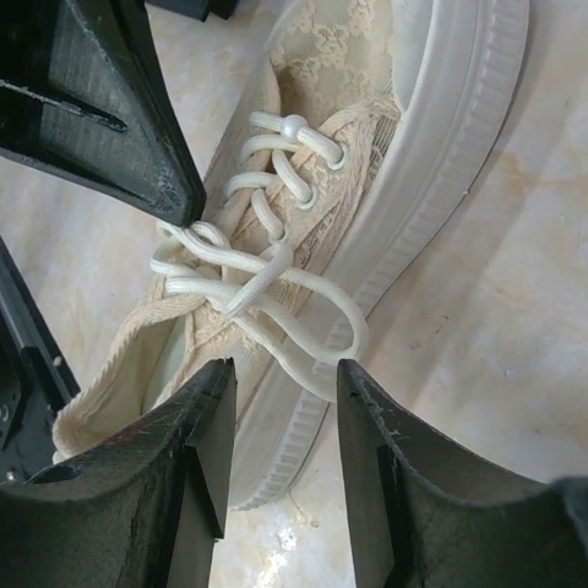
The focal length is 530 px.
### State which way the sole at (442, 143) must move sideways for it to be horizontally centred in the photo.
left

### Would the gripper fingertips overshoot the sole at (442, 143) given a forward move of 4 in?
yes

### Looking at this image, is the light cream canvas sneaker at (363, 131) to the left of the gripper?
no

